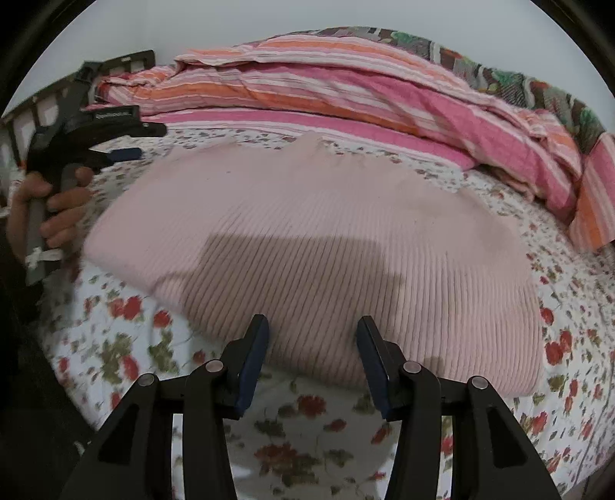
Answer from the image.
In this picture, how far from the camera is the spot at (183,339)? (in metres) 0.120
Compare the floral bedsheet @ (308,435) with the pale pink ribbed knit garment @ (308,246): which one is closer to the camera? floral bedsheet
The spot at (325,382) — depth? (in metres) 0.108
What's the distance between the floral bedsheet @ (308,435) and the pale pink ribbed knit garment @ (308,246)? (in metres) 0.114
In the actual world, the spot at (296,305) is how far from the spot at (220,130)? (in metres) 0.428
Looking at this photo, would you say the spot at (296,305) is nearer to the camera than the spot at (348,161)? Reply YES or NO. YES.
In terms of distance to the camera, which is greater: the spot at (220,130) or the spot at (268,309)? spot at (220,130)
